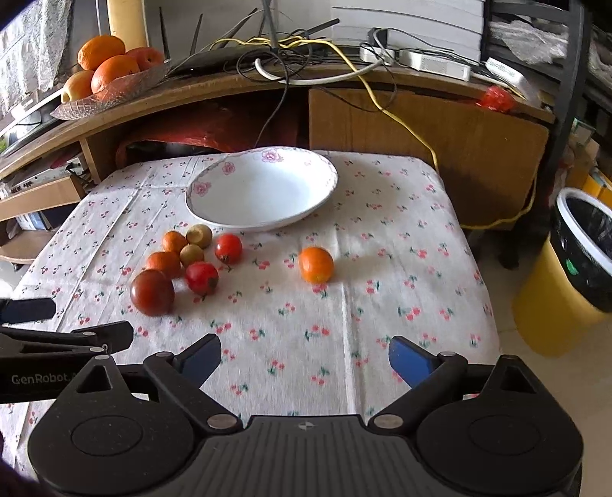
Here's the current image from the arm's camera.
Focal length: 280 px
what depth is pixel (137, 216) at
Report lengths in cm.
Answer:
~33.7 cm.
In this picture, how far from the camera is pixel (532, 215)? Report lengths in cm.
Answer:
~49.1 cm.
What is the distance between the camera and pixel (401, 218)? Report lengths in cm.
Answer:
~30.8 cm.
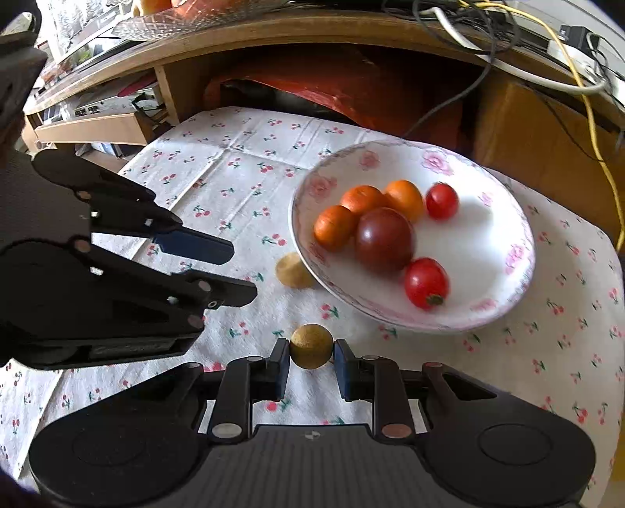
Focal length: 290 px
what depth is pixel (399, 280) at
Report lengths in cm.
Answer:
~18.1 cm.
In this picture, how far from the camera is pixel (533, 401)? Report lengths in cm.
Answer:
~13.7 cm.
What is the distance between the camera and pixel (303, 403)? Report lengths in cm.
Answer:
~15.8 cm.
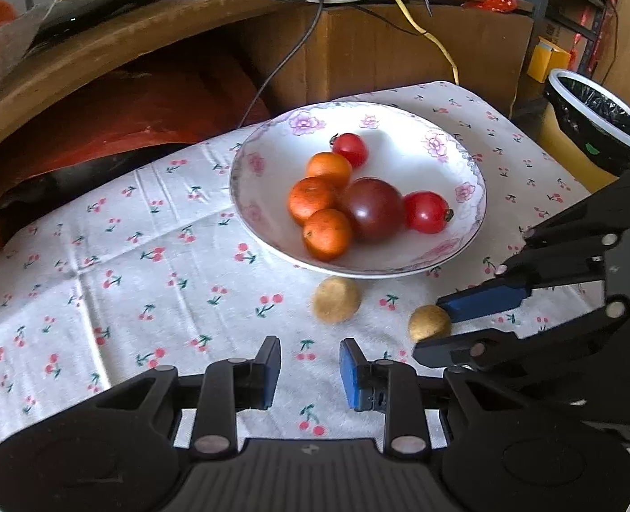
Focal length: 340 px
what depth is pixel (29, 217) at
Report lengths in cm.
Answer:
~23.1 cm.
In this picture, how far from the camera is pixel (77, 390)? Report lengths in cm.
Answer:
~15.5 cm.
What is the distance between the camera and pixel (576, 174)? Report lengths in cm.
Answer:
~46.2 cm.
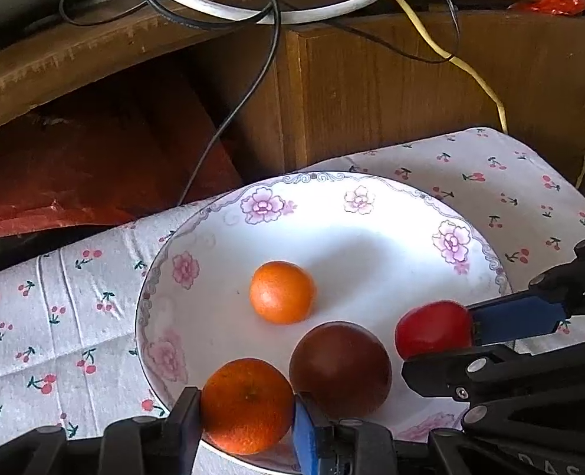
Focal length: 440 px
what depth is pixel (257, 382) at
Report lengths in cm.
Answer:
~14.0 cm.
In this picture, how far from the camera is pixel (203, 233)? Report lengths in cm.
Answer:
~24.5 cm.
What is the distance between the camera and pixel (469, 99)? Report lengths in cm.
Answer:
~34.3 cm.
